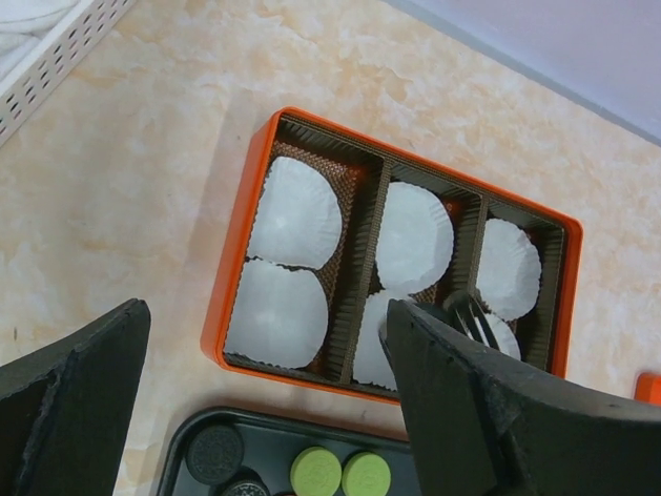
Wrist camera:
Which sideways direction should the gripper take to line up with the black tray at (x=279, y=436)? right
hand left of the orange box at (x=374, y=163)? yes
With respect to the picture, does the black tray at (x=279, y=436) head down or up to reach the orange box at (x=374, y=163)? up
